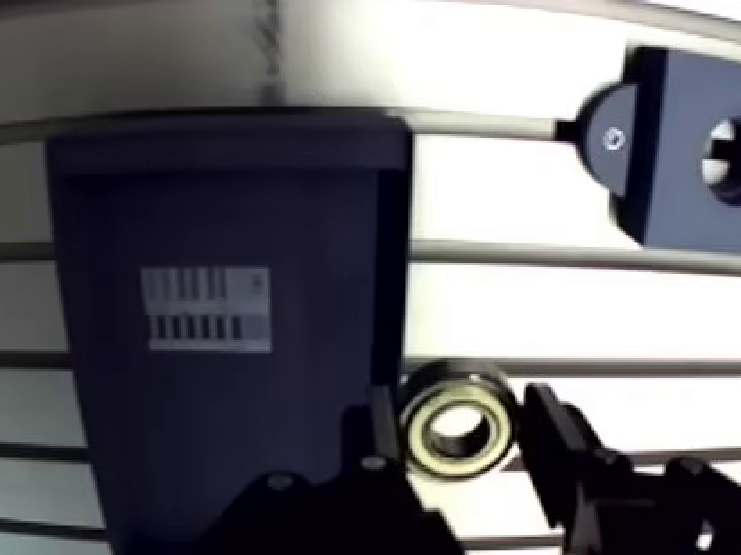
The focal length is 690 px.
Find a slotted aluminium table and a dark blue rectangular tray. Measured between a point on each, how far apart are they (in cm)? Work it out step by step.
Slotted aluminium table: pixel (625, 323), depth ≈ 27.5 cm
Dark blue rectangular tray: pixel (213, 448), depth ≈ 29.4 cm
Gap across the image ≈ 18.5 cm
Depth gap = 29.4 - 27.5 = 1.9 cm
Straight-line distance = √(gap across the image² + depth gap²) = √(18.5² + 1.9²) = 18.6 cm
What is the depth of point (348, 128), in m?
0.215
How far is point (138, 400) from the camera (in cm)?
28.3
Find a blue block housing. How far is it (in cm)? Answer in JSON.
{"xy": [666, 187], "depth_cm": 22.4}
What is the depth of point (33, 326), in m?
0.275
